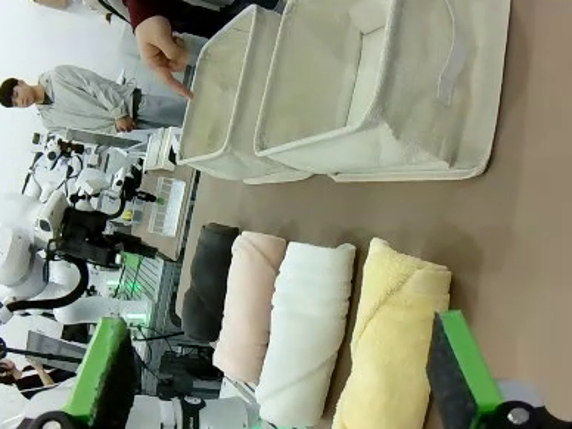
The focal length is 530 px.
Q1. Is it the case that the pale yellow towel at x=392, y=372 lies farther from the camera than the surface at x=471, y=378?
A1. Yes

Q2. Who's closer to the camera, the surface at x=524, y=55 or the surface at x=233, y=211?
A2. The surface at x=524, y=55

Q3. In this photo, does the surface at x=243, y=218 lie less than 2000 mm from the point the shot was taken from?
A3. Yes

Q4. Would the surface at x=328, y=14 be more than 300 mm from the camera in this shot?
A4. Yes

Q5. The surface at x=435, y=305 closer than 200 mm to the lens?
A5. No

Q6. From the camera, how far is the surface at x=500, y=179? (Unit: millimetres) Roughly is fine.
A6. 437 mm

